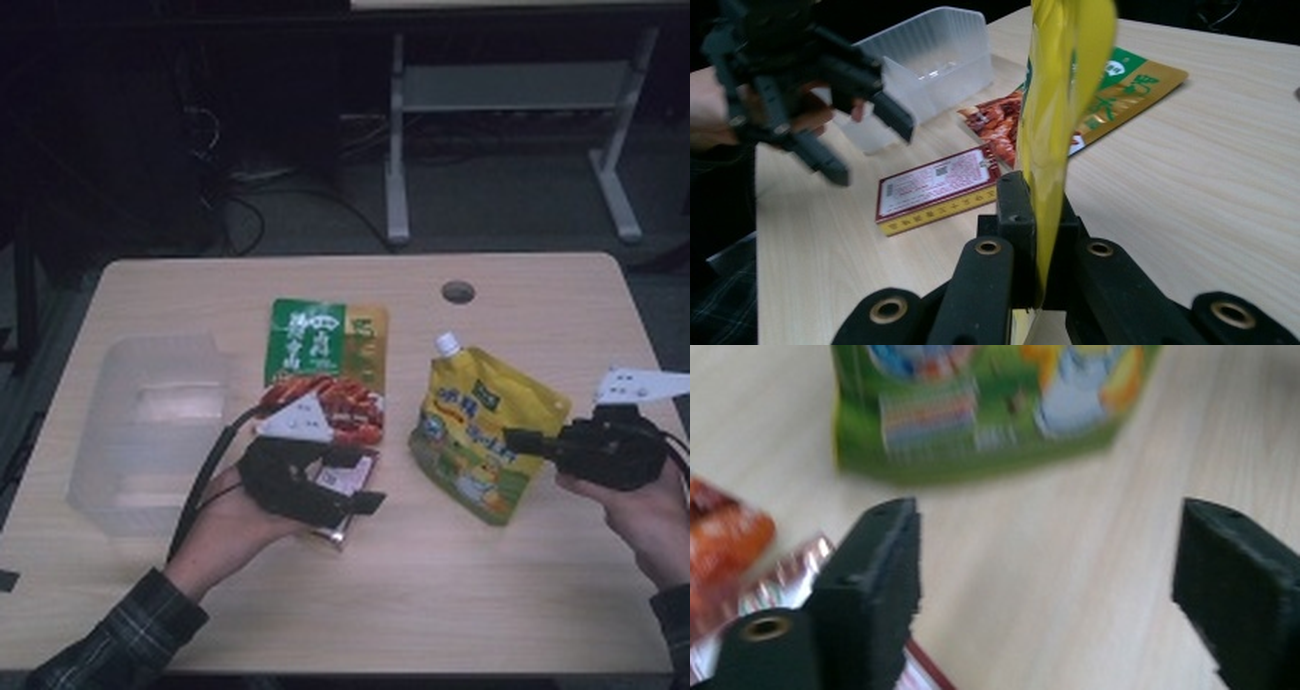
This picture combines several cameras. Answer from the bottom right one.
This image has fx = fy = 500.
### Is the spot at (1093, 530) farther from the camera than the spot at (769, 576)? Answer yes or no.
Yes.

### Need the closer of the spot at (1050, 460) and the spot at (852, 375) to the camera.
The spot at (852, 375) is closest.

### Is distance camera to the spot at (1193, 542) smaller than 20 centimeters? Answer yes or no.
Yes.

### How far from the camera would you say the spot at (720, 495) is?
It's about 20.2 centimeters away.

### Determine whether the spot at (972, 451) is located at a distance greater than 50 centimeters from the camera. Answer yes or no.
No.

